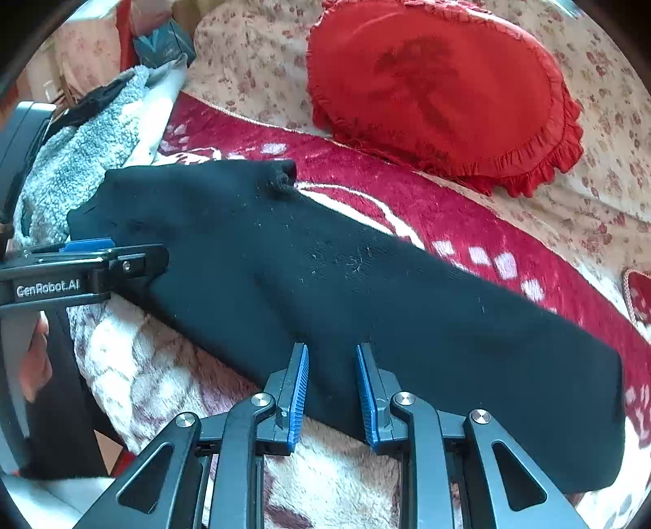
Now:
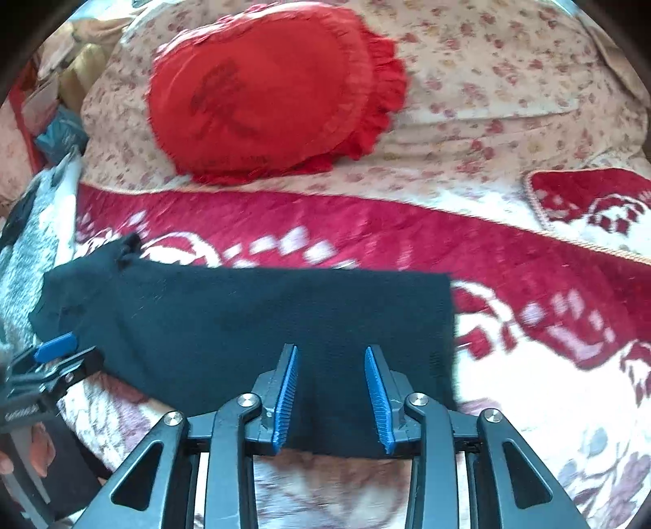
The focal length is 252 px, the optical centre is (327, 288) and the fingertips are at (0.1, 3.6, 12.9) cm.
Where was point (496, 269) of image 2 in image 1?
[621, 353]
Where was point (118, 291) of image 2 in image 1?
[261, 230]
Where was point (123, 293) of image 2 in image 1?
[271, 235]
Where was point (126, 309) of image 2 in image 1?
[277, 262]
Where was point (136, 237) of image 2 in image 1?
[294, 169]
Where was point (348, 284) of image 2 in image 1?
[573, 337]
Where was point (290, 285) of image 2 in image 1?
[531, 321]
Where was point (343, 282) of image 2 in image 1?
[570, 336]
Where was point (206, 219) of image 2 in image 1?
[393, 191]
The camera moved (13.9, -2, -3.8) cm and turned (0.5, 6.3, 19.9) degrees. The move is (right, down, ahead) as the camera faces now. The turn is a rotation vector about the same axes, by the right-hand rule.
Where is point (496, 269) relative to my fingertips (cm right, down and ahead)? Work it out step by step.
Same point in image 1: (621, 353)
Lens distortion: too large to triangulate
Depth by eye ~ 16.9 cm
Right of the camera ~ 13.6 cm
Down from the camera ~ -1.6 cm
From the fingertips = (right, down, depth) - fingertips = (13.6, -1.6, 16.9) - (0.1, 3.6, 12.9) = (13.5, -5.2, 4.0) cm
Would the fingertips close on that exact spot? no
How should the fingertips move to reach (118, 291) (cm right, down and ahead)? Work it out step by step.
Same point in image 1: (261, 230)
Lens distortion: too large to triangulate
Depth by eye ~ 18.7 cm
Right of the camera ~ -20.8 cm
Down from the camera ~ 0.3 cm
From the fingertips = (right, down, depth) - fingertips = (-20.8, 0.3, 18.7) - (0.1, 3.6, 12.9) = (-20.9, -3.3, 5.8) cm
Would the fingertips close on that exact spot? no
